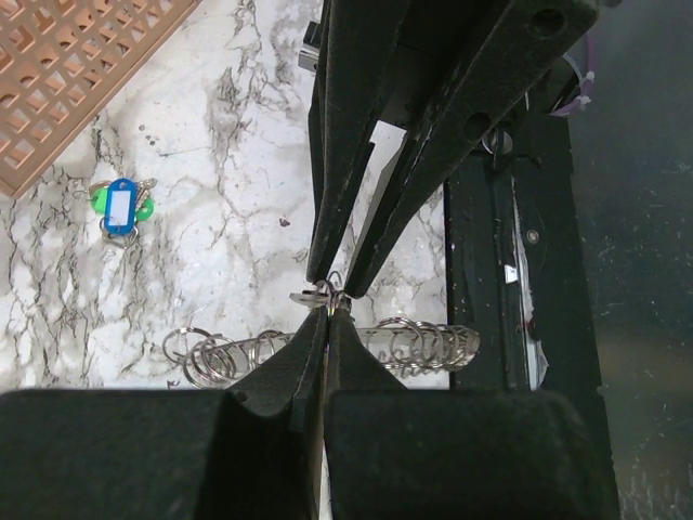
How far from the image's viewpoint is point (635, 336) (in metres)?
0.36

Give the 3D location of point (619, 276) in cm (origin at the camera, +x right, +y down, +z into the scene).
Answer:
(24.1, 1.0, 37.6)

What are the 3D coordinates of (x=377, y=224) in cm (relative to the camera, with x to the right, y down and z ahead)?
(1.0, -1.5, 15.4)

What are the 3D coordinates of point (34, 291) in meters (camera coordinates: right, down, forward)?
(-0.238, 0.020, 0.316)

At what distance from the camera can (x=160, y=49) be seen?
1.311 feet

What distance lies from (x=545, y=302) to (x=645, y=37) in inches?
14.00

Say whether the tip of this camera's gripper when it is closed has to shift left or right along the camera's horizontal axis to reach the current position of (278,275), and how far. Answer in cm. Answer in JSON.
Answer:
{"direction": "left", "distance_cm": 5.1}

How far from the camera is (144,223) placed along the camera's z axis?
343mm

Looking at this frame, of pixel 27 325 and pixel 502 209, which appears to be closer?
pixel 27 325

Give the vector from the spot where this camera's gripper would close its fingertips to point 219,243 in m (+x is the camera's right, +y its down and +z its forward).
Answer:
(-0.100, -0.037, 0.196)

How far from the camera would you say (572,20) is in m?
0.10

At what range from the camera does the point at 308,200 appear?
0.37m

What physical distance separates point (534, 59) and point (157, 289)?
0.996ft

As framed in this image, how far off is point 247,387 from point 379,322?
0.26m

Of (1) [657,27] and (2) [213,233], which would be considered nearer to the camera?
(2) [213,233]

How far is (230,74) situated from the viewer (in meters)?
0.40

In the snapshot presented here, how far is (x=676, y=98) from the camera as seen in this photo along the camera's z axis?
17.68 inches

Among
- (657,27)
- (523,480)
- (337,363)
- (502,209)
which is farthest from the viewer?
(657,27)

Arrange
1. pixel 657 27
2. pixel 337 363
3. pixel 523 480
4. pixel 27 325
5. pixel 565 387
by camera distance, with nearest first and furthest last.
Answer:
pixel 523 480
pixel 337 363
pixel 27 325
pixel 565 387
pixel 657 27

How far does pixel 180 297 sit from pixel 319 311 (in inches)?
8.75

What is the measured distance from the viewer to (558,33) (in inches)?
4.00

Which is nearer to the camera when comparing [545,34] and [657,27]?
[545,34]

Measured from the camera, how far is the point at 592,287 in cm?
36.9

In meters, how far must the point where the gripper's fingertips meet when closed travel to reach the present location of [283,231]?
0.22

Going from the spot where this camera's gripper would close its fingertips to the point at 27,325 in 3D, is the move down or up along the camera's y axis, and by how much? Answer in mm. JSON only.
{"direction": "down", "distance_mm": 25}

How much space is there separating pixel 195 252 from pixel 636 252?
38.9cm

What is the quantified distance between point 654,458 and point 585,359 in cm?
8.8
